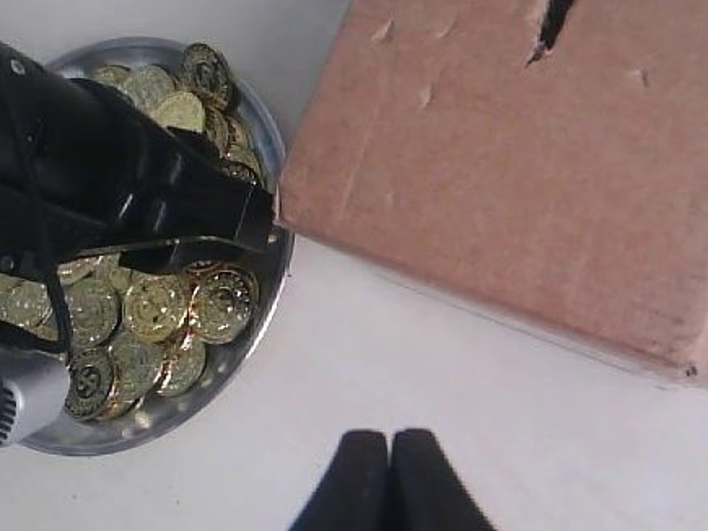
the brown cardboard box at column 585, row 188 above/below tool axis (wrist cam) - 0.6 inches up.
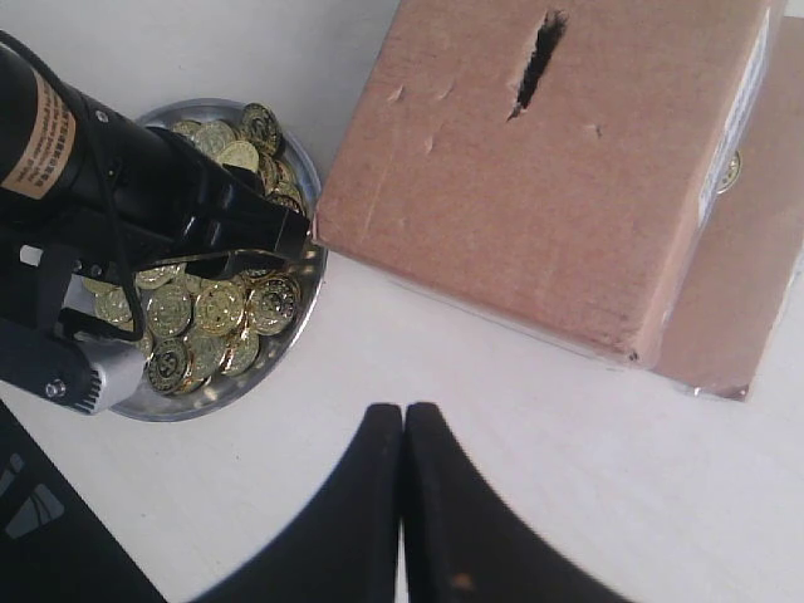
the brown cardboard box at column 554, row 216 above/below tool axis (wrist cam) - 0.6 inches up.
